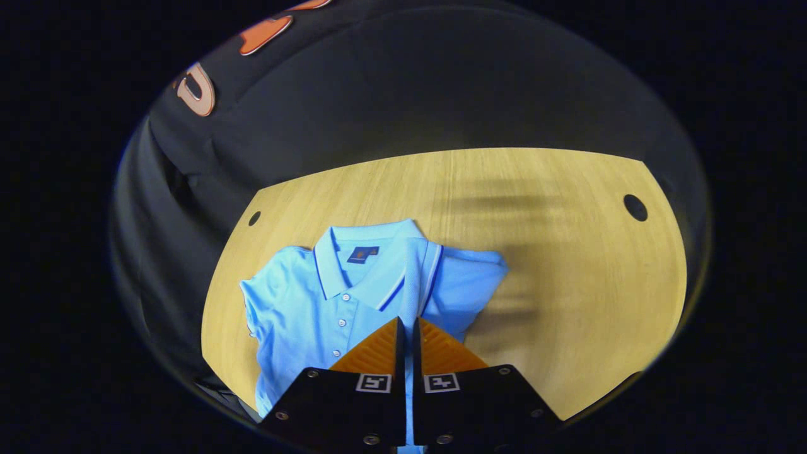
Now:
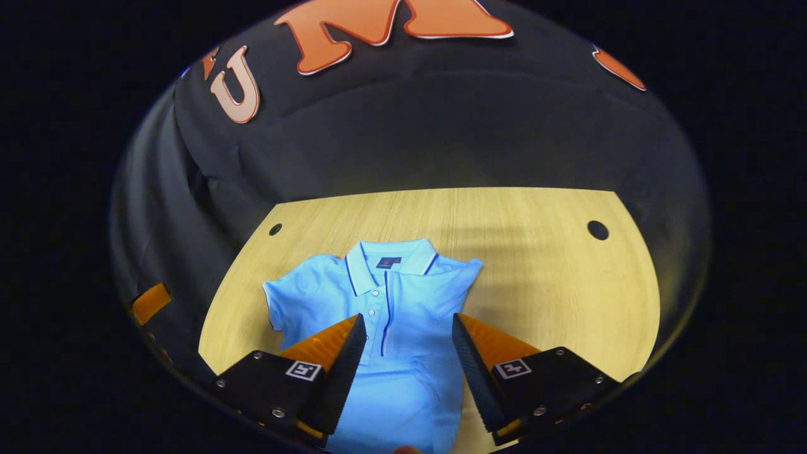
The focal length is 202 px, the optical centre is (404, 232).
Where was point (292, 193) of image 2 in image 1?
[271, 177]
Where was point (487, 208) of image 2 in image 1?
[494, 173]
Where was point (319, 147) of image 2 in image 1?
[280, 122]
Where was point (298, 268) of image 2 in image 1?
[269, 263]
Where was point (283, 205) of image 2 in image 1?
[264, 190]
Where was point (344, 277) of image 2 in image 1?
[312, 275]
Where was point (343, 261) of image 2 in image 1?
[312, 254]
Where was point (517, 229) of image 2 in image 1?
[536, 201]
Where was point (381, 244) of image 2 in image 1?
[356, 229]
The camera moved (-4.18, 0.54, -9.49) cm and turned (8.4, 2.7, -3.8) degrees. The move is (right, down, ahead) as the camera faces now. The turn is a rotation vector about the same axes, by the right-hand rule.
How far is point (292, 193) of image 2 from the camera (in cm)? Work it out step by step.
Same point in image 1: (271, 177)
Lens distortion: too large to triangulate
Depth ≈ 58.3 cm
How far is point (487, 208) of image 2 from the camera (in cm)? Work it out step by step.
Same point in image 1: (494, 173)
Lens distortion: too large to triangulate
Depth ≈ 37.4 cm
